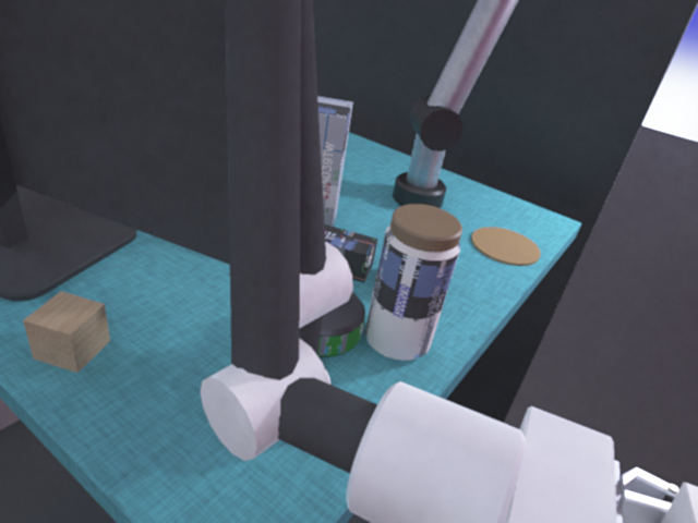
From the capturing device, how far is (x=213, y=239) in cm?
46.5

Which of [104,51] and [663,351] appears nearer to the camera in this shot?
[104,51]

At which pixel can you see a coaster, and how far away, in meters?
[505,246], 0.722 meters

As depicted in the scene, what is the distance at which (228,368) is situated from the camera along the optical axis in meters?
0.291

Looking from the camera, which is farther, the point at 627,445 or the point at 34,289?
the point at 627,445

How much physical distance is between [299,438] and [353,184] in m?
0.597

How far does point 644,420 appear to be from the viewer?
1.461 metres

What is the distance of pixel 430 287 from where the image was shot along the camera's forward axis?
1.482 feet

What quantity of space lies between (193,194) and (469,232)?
0.435m

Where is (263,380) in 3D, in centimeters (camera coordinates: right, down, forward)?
(-4.7, 6.6, 28.3)

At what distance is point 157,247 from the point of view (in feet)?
1.993

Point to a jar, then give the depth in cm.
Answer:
(412, 280), 44.7 cm

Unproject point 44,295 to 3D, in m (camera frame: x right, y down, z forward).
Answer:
(-0.303, 0.034, 0.511)

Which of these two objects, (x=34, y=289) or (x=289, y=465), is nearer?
(x=289, y=465)

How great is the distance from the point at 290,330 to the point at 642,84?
78.2 centimetres

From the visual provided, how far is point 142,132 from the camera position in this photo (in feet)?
1.438

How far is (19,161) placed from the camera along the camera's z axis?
51.8 cm

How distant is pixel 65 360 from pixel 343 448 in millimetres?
287

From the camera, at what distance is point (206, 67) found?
38.5 centimetres

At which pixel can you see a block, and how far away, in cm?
(68, 331), 41.6 cm
